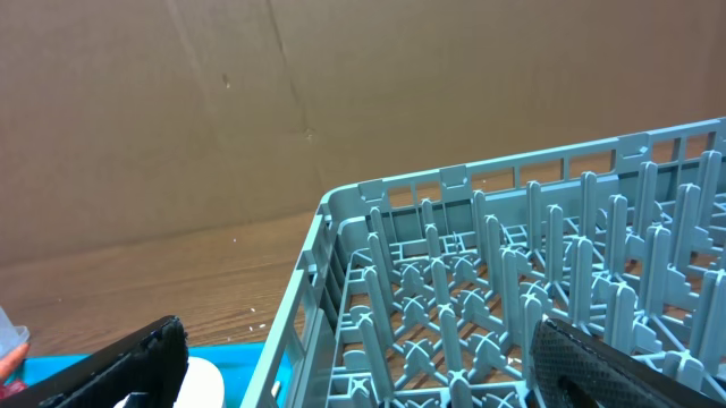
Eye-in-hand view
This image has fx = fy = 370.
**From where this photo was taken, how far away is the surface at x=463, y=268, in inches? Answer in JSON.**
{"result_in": 15}

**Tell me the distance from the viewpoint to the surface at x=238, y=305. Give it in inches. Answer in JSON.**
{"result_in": 18}

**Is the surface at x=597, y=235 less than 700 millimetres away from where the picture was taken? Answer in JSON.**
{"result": true}

